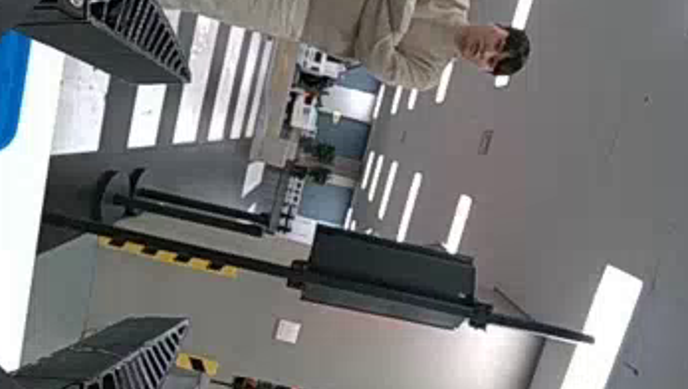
Prompt: Work out how far the spot at pixel <300, 6> is from the camera's viewpoint.
[1] 233 cm
[2] 155 cm
Response: [2]

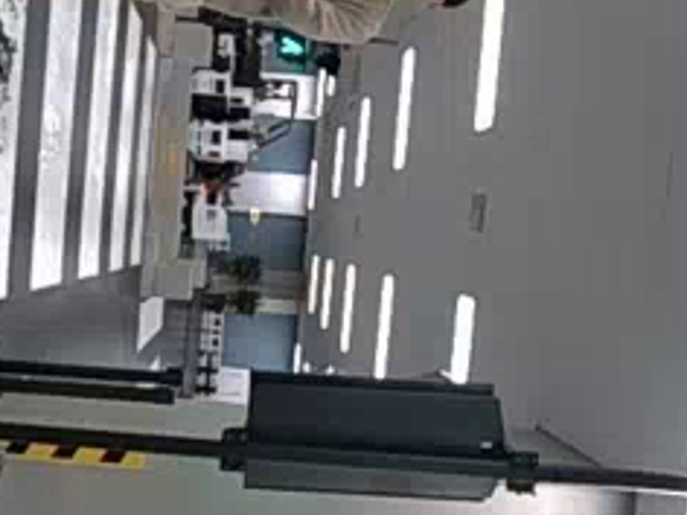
Prompt: Work out how far the spot at pixel <400, 304> is from the camera's viewpoint.
[1] 613 cm
[2] 379 cm
[3] 1601 cm
[4] 990 cm
Response: [1]

